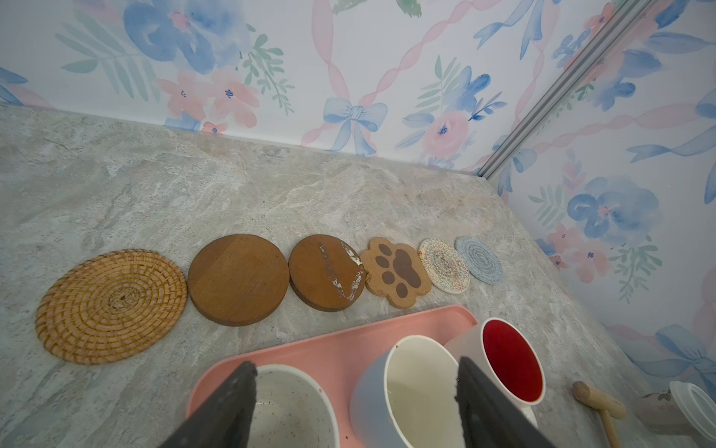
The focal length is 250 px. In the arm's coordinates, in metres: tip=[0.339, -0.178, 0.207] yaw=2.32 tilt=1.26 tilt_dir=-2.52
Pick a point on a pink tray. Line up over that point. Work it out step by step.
Pink tray: pixel (334, 357)
Going straight down, the gripper lands at: (278, 433)
Offset right in the image ≈ 0.050 m
Offset up in the image ≈ 0.067 m
Image right, in the arm's axes = (cos(yaw), sin(yaw)) = (cos(2.32), sin(2.32)) = (-0.681, 0.732)
Image up, in the arm's axes = (-sin(yaw), cos(yaw)) = (-0.732, -0.681)
Move = offset right · image right + offset up · image up = 0.050 · (-0.681, 0.732) + 0.067 · (-0.732, -0.681) = (-0.083, -0.009) m
Goal = tip + move = (0.339, -0.178) + (-0.083, -0.009) = (0.256, -0.187) m
Length of the move = √((-0.083)² + (-0.009)²) = 0.083 m
Lined up before moving (within 0.02 m)? 0.083 ≥ 0.02, so no
